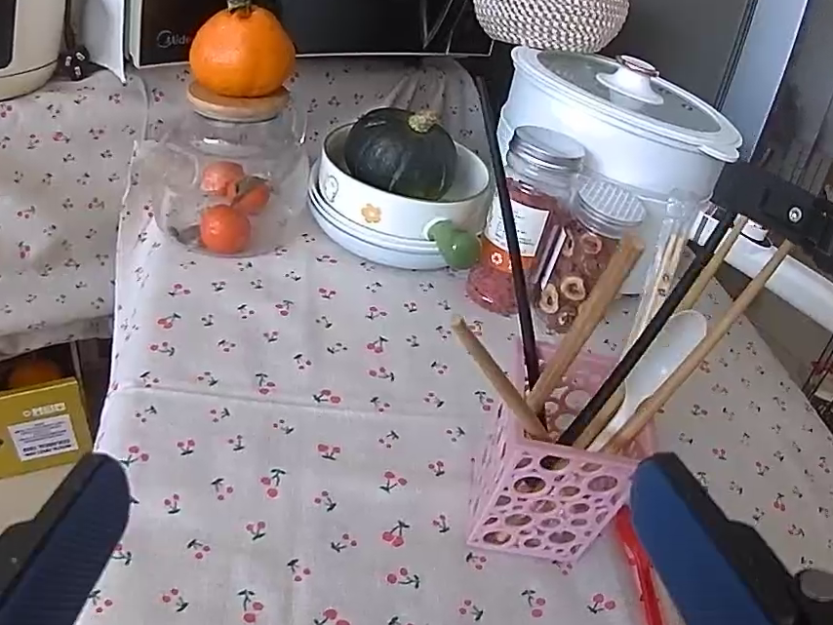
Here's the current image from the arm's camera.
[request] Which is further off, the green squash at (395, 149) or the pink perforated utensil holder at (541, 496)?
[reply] the green squash
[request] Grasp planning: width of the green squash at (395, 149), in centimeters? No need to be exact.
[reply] approximately 10cm
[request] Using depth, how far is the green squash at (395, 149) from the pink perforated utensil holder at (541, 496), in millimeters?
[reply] approximately 304mm
